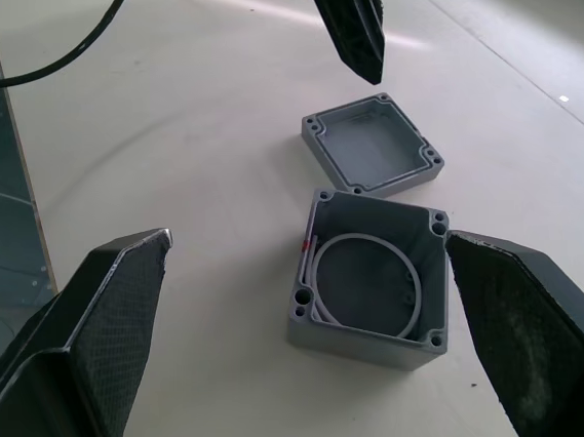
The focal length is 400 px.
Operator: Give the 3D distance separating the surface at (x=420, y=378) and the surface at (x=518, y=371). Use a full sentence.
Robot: Measured in 3D, the distance from the surface at (x=420, y=378) to the surface at (x=518, y=371) is 14.3 centimeters.
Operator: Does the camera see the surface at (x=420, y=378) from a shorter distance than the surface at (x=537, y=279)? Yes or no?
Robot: No.
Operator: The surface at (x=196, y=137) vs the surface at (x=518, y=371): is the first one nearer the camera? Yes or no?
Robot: No.
